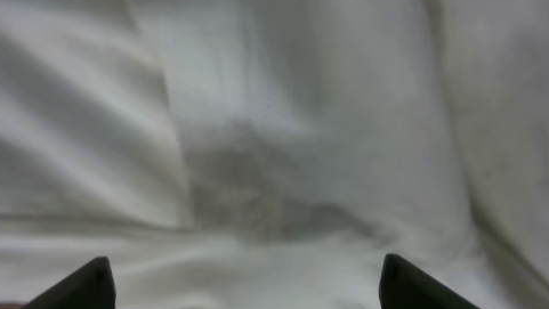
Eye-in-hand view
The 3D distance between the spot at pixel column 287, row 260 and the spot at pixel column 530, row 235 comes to 13 centimetres.
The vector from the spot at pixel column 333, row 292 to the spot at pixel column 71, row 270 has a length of 10 centimetres.
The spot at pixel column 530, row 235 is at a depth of 19 centimetres.
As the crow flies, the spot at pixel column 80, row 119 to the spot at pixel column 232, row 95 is 4 centimetres.
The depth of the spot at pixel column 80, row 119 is 10 centimetres.
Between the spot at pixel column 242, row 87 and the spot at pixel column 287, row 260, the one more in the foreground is the spot at pixel column 242, row 87.
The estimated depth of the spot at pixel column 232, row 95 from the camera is 10 centimetres.
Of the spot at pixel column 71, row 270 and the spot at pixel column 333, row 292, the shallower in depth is the spot at pixel column 71, row 270.
